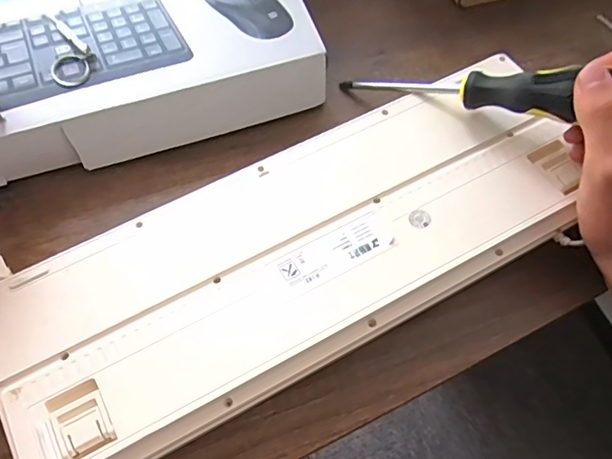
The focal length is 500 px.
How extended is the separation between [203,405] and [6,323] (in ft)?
0.413

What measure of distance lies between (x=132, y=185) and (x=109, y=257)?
72 millimetres

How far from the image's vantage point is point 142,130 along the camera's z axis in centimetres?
35.3

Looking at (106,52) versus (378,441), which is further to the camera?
(378,441)

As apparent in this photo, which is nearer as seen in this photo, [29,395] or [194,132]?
[29,395]

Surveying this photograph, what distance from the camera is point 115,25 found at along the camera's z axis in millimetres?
363

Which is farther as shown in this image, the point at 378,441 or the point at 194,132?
the point at 378,441

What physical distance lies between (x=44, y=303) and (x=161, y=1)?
0.761 ft

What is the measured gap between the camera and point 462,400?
1.055 meters

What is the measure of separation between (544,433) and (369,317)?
0.955 metres

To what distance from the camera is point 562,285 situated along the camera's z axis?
33.2 centimetres

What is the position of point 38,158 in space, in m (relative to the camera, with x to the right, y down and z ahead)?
(-0.182, -0.048, 0.338)

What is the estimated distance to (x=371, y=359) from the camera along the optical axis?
30.3 cm

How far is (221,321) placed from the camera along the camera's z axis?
0.928 ft

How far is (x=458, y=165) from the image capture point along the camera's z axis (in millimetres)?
341

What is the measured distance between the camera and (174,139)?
1.190 ft

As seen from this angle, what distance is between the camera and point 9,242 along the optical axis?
0.329 metres

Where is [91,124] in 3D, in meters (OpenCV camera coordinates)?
(-0.144, -0.070, 0.338)

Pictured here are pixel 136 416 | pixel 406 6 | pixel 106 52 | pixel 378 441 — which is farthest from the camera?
pixel 378 441

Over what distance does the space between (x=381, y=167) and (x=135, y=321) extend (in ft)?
0.608

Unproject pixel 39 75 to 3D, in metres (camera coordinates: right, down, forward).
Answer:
(-0.179, -0.102, 0.339)

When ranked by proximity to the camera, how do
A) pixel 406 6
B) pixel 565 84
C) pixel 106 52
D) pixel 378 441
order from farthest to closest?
1. pixel 378 441
2. pixel 406 6
3. pixel 106 52
4. pixel 565 84
